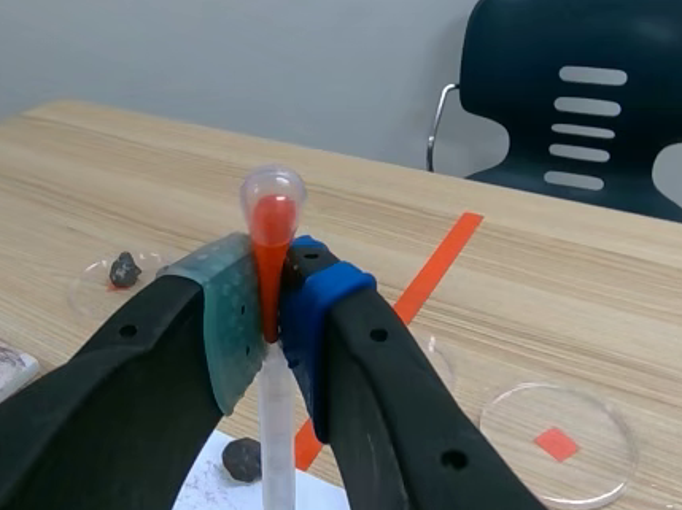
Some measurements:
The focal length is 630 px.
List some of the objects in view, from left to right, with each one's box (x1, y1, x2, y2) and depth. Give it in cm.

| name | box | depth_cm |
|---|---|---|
| clear petri dish | [68, 249, 173, 323] | 53.0 |
| orange tape strip | [294, 213, 483, 470] | 49.9 |
| clear petri dish | [409, 326, 456, 392] | 45.5 |
| clear petri dish | [480, 383, 639, 510] | 37.2 |
| red square | [534, 427, 580, 462] | 37.7 |

